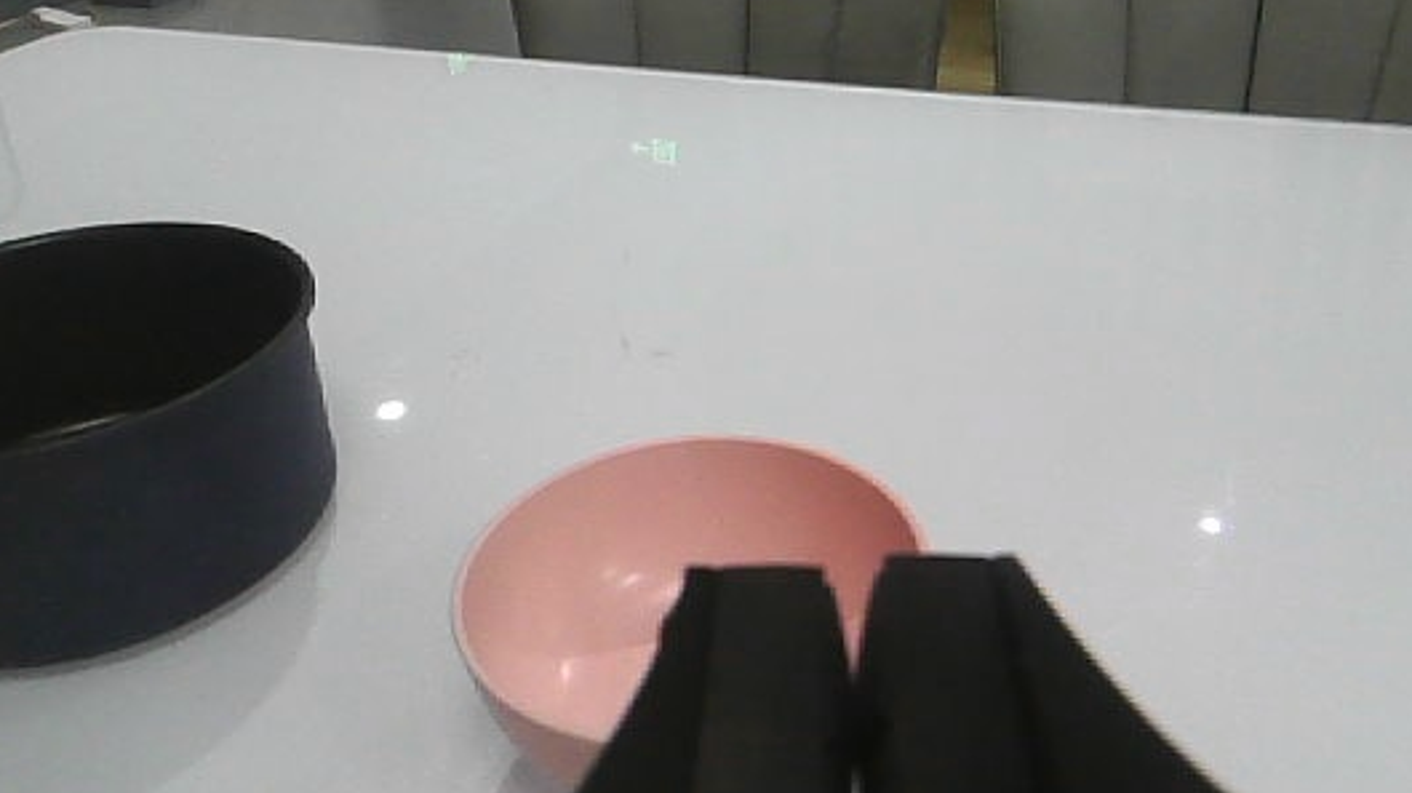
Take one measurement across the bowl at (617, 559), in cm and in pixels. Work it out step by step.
True span ≈ 13.0 cm
Edge pixels: (471, 671), (883, 486)
Span in pixels = sqrt((883 - 471)^2 + (671 - 486)^2) = 452 px
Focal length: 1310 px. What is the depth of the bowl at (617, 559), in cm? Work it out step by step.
Distance = focal length * true span / span in pixels = 1310 * 13.0 / 452 = 37.7 cm
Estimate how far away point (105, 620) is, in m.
0.42
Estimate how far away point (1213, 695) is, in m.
0.40
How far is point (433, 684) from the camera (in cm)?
41.2
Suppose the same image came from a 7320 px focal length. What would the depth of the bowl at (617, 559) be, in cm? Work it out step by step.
Distance = focal length * true span / span in pixels = 7320 * 13.0 / 452 = 210.5 cm
